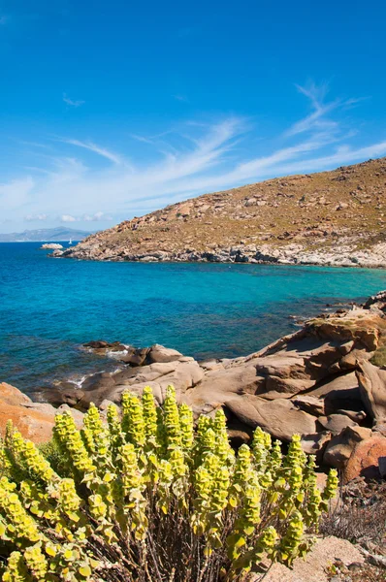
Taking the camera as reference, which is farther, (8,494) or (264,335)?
(264,335)

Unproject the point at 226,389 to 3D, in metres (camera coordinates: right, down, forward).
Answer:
(1.34, 3.94, 14.90)

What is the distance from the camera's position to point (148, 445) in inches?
157

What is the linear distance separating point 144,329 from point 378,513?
26125 mm

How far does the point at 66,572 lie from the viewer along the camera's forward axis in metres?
3.01

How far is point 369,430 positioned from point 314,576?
5.96 metres

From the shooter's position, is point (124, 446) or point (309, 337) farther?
point (309, 337)

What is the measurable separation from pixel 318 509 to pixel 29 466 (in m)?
3.05

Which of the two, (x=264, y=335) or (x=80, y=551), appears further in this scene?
(x=264, y=335)

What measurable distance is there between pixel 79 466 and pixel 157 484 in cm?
81

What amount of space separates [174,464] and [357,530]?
3.75 metres

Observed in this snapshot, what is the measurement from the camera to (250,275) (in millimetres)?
62375

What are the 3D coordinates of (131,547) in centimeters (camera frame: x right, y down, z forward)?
(-68, 283, 411)

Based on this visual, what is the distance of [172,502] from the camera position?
4336 mm

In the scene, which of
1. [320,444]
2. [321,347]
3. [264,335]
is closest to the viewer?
[320,444]

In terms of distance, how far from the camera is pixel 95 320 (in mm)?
34594

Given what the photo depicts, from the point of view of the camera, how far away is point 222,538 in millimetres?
3977

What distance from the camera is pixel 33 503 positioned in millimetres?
3430

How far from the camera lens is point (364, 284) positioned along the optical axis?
169 feet

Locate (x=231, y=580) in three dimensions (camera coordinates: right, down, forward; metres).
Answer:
(0.40, 3.04, 3.91)

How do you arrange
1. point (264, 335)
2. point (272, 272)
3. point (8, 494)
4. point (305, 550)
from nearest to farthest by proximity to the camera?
point (8, 494) < point (305, 550) < point (264, 335) < point (272, 272)

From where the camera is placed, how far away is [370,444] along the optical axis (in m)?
8.81

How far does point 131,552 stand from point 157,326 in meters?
28.3
